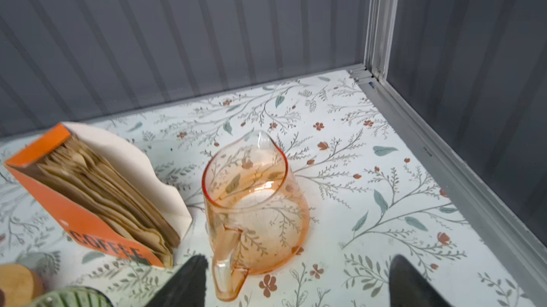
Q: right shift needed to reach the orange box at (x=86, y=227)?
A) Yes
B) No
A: B) No
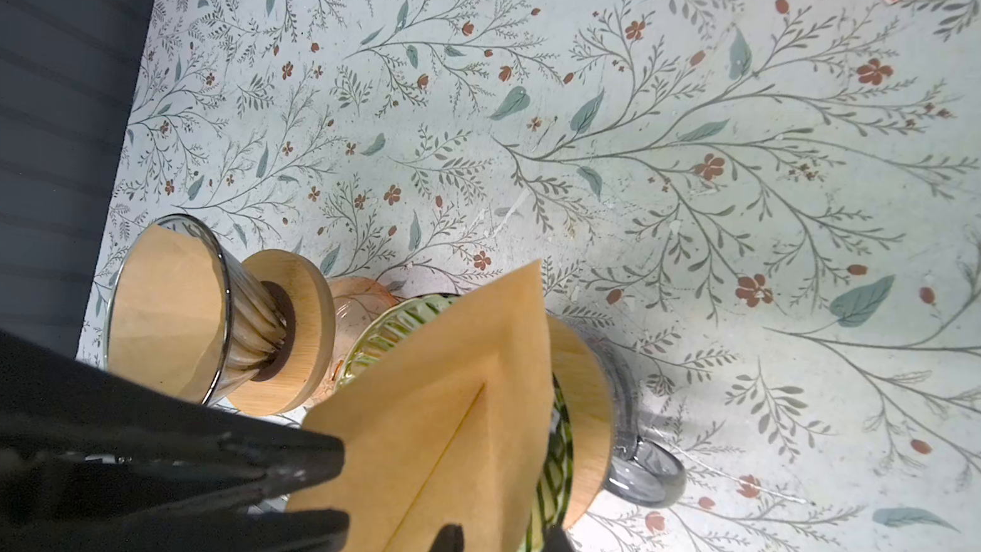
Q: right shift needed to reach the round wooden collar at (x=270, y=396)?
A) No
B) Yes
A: A) No
